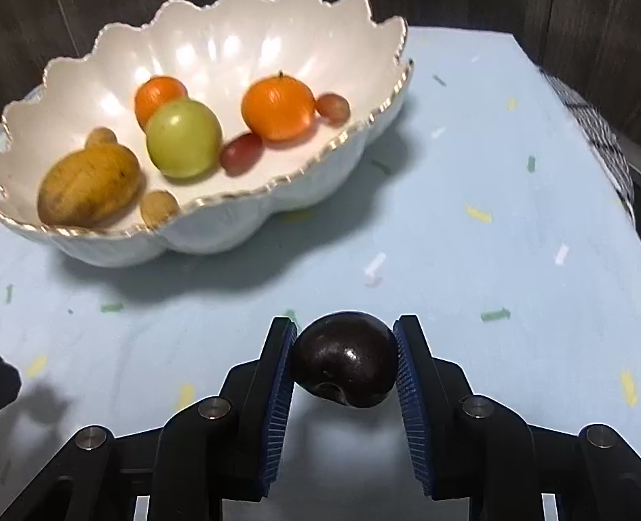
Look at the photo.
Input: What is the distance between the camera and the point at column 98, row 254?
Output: Approximately 0.163 m
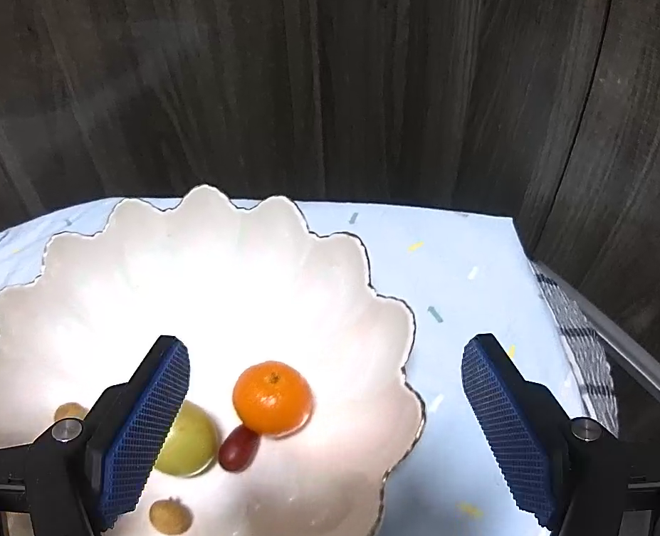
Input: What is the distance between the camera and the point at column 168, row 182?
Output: Approximately 0.556 m
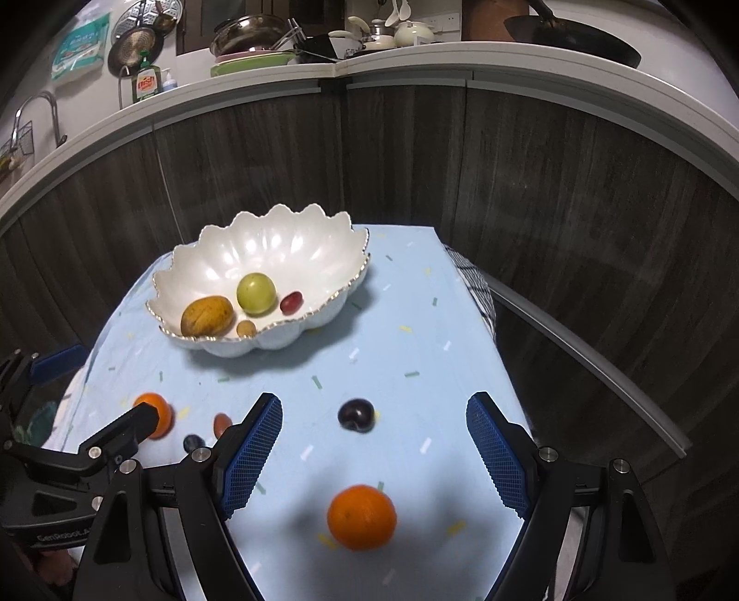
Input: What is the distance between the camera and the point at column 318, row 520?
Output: Approximately 0.166 m
